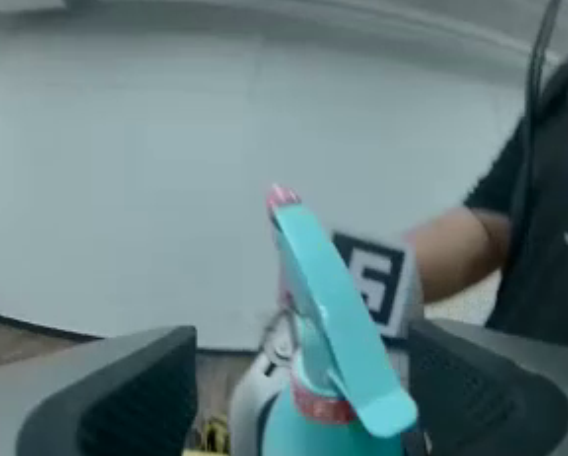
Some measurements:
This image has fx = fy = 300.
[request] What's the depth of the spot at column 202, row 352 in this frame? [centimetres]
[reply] 265.5
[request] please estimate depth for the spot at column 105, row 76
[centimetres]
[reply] 240.3
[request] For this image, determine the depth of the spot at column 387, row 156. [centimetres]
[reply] 271.3
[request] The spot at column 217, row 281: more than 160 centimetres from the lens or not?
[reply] yep
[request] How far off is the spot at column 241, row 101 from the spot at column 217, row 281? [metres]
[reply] 1.630
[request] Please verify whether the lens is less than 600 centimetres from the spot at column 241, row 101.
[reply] yep
